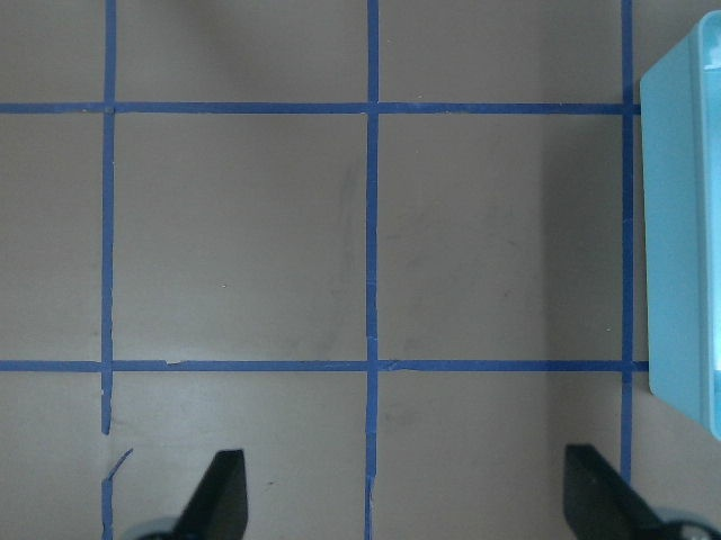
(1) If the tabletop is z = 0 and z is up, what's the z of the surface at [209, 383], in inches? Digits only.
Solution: 0.0
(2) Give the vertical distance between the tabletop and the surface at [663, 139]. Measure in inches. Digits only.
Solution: 1.5
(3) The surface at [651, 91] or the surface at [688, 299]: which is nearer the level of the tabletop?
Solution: surface at [651, 91]
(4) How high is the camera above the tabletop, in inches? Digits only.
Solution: 19.2
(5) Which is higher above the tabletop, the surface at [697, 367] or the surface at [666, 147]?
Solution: surface at [697, 367]
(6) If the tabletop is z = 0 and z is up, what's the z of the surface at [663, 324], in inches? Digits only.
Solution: 1.2
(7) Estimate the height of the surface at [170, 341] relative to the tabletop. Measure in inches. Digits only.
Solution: 0.0
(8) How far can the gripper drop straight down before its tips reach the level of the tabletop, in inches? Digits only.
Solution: 12.9
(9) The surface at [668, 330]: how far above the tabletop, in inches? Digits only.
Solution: 1.5
